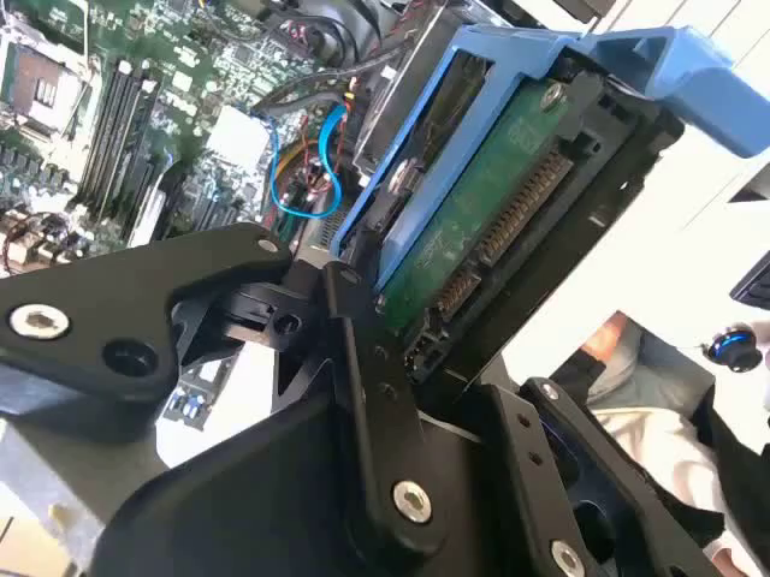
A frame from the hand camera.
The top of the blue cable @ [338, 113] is 106 mm above the table.
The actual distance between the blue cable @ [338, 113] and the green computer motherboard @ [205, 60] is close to 152 mm.
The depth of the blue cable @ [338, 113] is 322 mm.
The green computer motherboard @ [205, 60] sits 389 mm from the camera.
